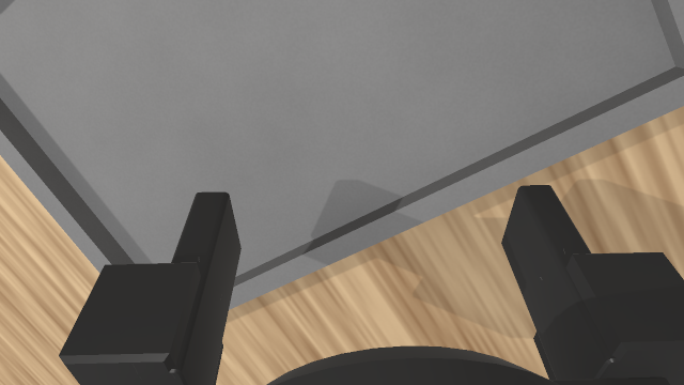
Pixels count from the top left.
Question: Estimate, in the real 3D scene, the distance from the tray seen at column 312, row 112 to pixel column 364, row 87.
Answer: 1.7 centimetres

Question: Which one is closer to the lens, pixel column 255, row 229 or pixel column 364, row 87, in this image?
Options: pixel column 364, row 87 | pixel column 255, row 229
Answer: pixel column 364, row 87

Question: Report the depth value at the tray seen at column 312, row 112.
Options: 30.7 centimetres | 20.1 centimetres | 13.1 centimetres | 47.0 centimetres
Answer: 13.1 centimetres

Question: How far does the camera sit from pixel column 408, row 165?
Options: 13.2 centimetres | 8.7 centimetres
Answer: 13.2 centimetres

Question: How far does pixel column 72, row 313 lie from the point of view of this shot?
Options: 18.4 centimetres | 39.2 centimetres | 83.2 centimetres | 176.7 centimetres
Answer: 18.4 centimetres

